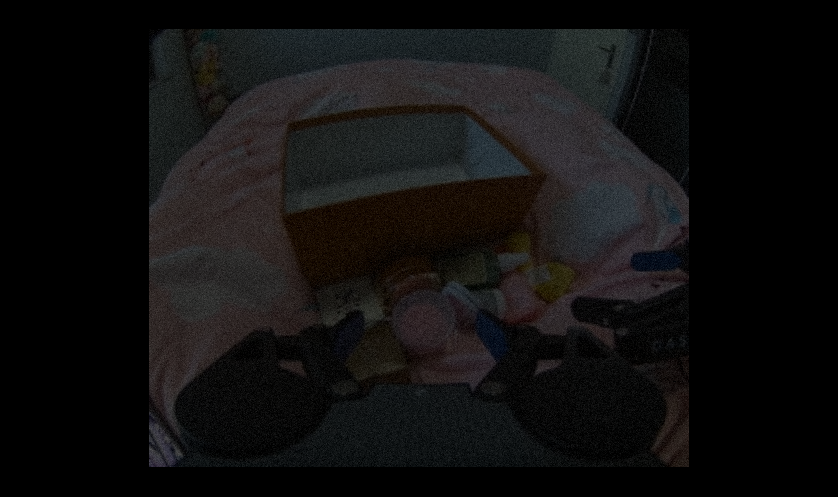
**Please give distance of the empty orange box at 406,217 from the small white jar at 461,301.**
~3.8 inches

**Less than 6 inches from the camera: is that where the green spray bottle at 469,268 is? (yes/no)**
no

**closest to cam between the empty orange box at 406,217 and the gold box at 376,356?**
the gold box

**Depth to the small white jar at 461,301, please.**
~9.5 inches

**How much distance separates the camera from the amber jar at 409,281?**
~9.8 inches

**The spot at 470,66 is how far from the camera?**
~39.1 inches

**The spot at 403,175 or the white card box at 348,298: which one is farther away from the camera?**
the spot at 403,175

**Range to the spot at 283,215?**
~7.2 inches

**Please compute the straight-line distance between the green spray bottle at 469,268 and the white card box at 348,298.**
~5.5 inches

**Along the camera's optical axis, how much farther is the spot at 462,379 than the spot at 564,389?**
~6.3 inches

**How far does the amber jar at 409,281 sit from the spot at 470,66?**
~49.7 inches

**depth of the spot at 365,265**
~10.8 inches

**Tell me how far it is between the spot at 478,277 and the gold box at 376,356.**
~5.7 inches

